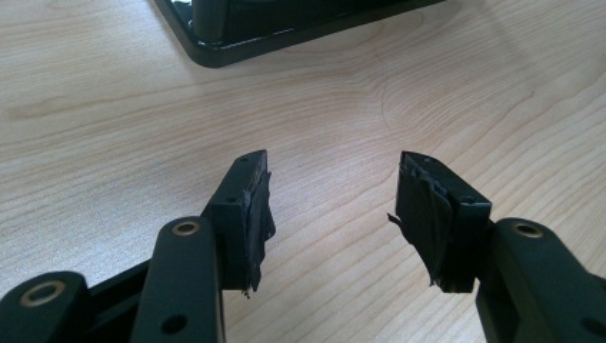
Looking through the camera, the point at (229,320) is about 11.8 cm away.
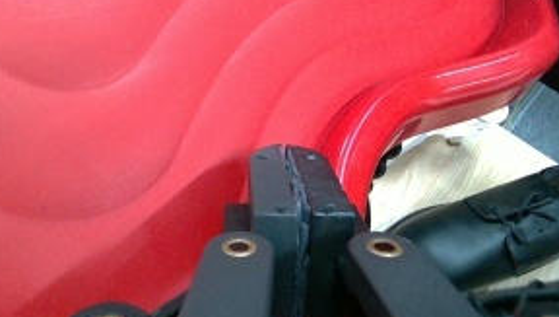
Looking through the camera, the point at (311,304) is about 8.8 cm away.
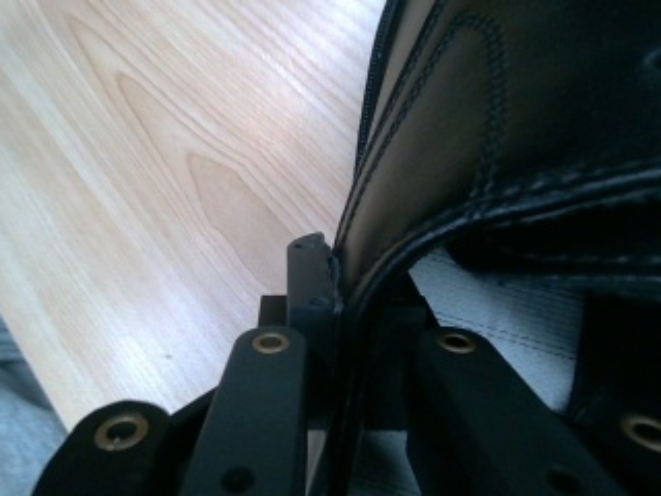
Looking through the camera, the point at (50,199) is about 21.0 cm away.
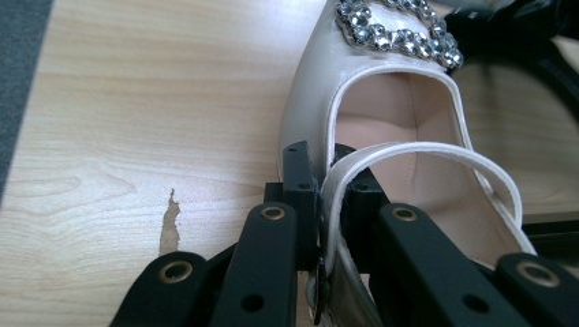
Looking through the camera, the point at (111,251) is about 14.5 cm away.
